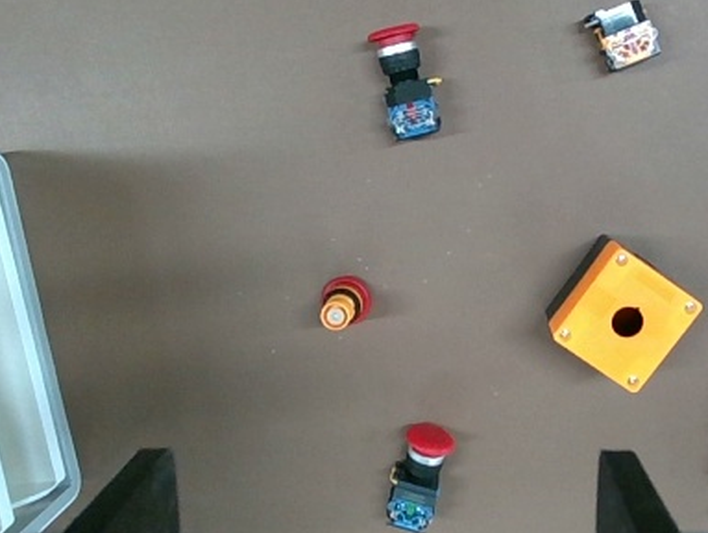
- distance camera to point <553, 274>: 0.528 metres
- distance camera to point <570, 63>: 0.493 metres
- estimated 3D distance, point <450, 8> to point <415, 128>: 0.092 metres
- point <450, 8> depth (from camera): 0.499 metres
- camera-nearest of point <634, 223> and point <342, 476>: point <634, 223>
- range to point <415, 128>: 0.494 metres
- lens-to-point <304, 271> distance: 0.559 metres
